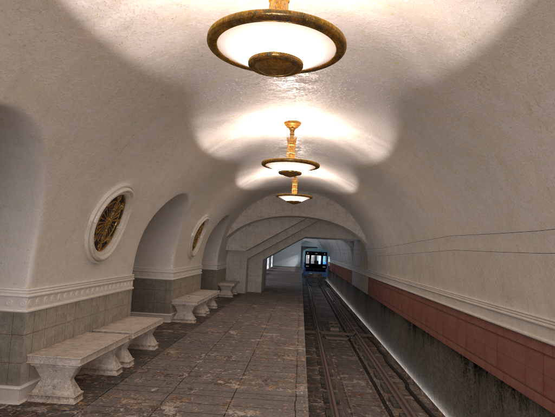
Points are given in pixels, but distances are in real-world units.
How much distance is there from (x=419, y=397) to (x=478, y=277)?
394 centimetres

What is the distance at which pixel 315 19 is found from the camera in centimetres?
305

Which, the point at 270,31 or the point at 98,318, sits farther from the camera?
the point at 98,318

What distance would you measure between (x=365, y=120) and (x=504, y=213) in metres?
2.50

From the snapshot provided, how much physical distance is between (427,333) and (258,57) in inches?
326

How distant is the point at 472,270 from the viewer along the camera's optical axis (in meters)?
7.19

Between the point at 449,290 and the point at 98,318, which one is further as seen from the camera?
the point at 449,290

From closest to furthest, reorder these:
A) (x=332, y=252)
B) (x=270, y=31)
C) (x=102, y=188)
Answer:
1. (x=270, y=31)
2. (x=102, y=188)
3. (x=332, y=252)

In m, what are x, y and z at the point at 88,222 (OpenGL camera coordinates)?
(-2.51, -0.19, -6.39)

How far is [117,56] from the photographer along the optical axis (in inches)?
175

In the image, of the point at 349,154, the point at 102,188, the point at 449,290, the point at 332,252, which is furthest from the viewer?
the point at 332,252

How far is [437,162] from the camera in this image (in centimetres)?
673

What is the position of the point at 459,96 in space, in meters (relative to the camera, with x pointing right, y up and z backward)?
(1.84, 1.13, -4.85)

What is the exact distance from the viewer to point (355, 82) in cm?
595

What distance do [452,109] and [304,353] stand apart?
5098 millimetres

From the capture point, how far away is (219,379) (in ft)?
21.5

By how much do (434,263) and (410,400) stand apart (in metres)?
2.78

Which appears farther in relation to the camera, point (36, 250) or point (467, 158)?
point (467, 158)

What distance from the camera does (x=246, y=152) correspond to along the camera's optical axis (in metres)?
10.1

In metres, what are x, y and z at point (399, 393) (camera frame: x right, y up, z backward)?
(2.32, -3.51, -9.12)

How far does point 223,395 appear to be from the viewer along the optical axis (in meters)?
5.85

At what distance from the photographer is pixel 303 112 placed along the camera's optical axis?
7.72m

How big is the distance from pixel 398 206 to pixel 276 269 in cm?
3591
